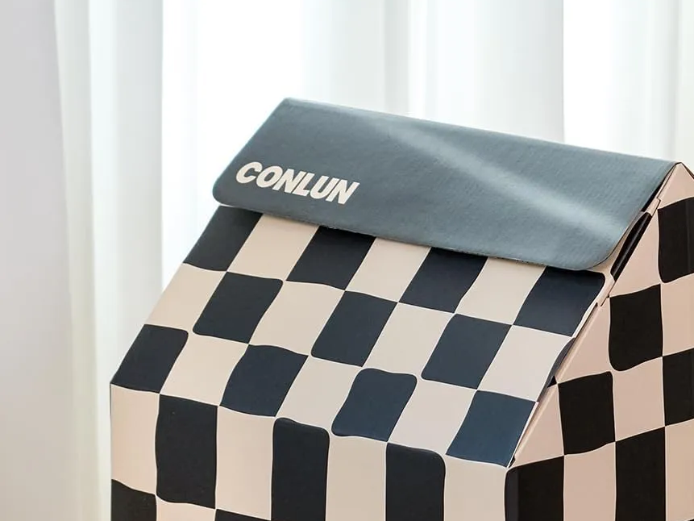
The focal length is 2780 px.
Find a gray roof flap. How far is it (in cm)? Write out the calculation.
Position in the image: (439, 184)
Edge pixels: (232, 162), (638, 209)
Size in the image = √((638 - 232)² + (209 - 162)²) = 409 px
Real size ≈ 25.4 cm
Distance = focal length × real size / size in the image = 2780 × 25.4 / 409 = 172.6 cm
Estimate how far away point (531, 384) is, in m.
1.622
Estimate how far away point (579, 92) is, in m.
2.401
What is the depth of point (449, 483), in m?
1.623
